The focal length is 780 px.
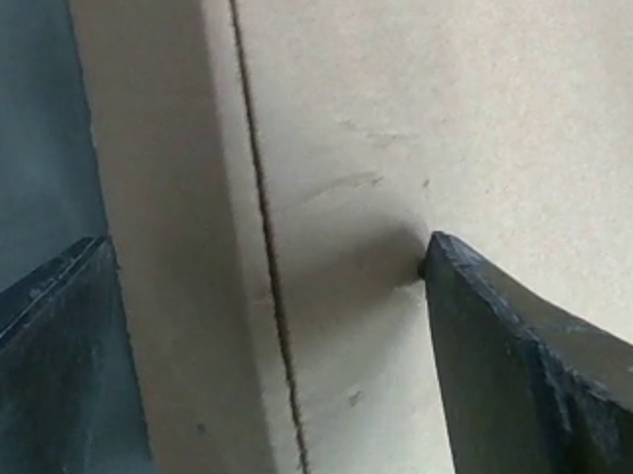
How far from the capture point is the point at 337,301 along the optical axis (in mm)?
141

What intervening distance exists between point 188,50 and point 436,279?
6.0cm

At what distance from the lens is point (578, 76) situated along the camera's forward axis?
0.178 m

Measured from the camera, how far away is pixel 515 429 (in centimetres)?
10.1

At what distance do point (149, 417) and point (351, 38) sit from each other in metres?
0.099

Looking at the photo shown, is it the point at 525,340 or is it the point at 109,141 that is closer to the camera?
the point at 525,340

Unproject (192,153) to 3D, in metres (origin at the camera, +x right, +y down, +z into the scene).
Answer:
(-0.021, -0.014, 0.130)

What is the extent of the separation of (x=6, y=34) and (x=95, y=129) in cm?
2.8

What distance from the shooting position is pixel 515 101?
0.541 ft

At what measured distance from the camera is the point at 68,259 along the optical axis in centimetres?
12.9

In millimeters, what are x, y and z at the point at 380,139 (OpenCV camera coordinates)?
(12, -18, 142)

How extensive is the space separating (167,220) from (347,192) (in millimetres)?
34

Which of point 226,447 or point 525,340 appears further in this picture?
point 226,447

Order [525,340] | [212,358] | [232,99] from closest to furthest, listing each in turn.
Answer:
[525,340]
[232,99]
[212,358]

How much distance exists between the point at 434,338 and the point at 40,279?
0.072m

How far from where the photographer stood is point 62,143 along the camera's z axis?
0.550 ft

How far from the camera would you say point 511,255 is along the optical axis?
0.562 ft

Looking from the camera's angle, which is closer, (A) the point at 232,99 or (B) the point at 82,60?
(A) the point at 232,99

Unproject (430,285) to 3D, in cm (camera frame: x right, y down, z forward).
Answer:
(2.2, 0.9, 15.2)

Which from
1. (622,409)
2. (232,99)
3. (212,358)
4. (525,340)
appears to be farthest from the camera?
(212,358)

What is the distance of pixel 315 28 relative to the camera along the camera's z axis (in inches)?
5.07

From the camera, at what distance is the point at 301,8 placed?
12.6 centimetres

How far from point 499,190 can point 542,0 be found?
0.139 ft
